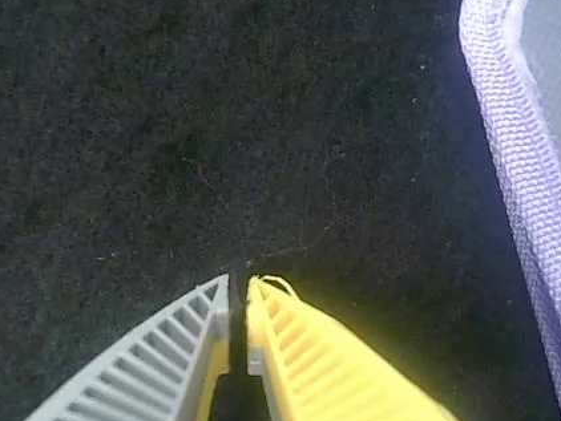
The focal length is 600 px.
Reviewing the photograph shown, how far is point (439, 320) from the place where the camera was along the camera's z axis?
133 millimetres

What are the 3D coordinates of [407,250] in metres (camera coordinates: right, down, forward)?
(0.028, 0.009, 0.134)

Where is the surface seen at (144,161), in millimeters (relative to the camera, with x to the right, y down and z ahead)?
(-30, -11, 133)

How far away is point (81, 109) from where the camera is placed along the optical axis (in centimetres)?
13.4

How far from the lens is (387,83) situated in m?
0.136

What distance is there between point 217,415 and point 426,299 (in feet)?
0.169

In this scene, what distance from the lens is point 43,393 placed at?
0.130 m

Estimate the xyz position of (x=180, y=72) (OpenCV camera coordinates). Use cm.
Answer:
(-2.2, -3.1, 13.5)

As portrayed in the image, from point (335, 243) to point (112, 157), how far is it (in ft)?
0.172

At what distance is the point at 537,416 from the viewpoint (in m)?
0.132

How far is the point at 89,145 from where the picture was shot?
133mm

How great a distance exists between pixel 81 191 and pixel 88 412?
5.7 cm

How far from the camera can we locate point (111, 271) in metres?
0.131

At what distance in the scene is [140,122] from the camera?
0.440ft

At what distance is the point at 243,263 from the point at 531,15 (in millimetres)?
85

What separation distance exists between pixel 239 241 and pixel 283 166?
0.063ft

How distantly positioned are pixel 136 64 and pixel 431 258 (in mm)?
79

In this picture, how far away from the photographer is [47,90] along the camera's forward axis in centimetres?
13.4
